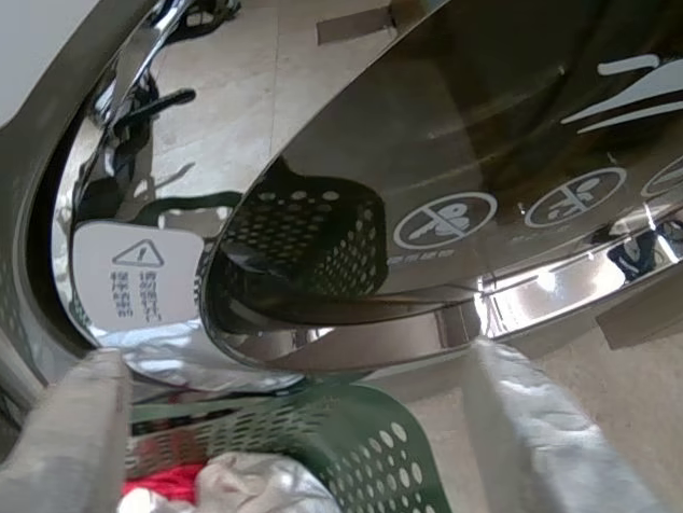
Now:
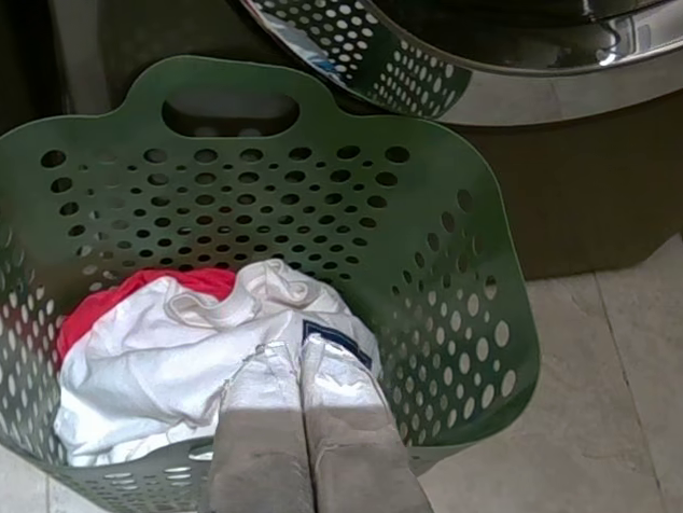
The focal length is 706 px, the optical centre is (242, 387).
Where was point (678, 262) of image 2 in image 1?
[592, 336]
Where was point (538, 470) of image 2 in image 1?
out of view
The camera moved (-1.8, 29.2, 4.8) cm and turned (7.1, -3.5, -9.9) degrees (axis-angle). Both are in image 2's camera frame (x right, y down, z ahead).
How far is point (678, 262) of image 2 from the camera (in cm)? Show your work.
Same point in image 1: (592, 336)
Lens distortion: small
With the camera's turn undone = (592, 336) rotated by (-7.1, 3.5, 9.9) degrees = (645, 490)
Shift in y = 490 - 262 = 228 px
Pixels from centre = 490 - 387 = 103 px
Depth = (focal length · move down - pixels from centre · move ahead) / shift = (706 · 29.2 - 103 · 4.8) / 228 = (20615.2 - 494.4) / 228 = 20120.8 / 228 = 88.2 cm
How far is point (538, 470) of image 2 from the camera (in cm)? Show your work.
Same point in image 1: out of view, so can't triangulate
Estimated depth ≈ 78.1 cm
